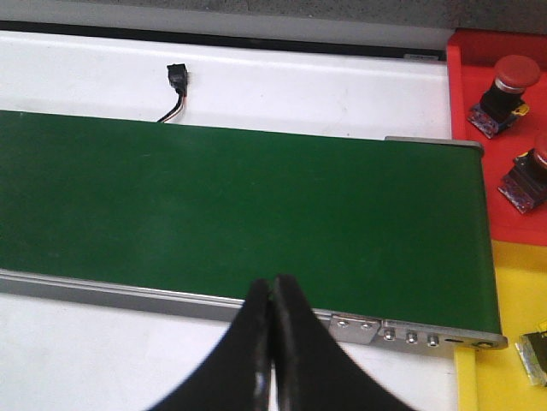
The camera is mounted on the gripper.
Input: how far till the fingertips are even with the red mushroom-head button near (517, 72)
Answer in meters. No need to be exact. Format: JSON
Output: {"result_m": 0.30}
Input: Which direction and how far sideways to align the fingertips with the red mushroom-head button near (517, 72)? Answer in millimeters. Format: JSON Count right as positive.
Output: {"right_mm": 214}
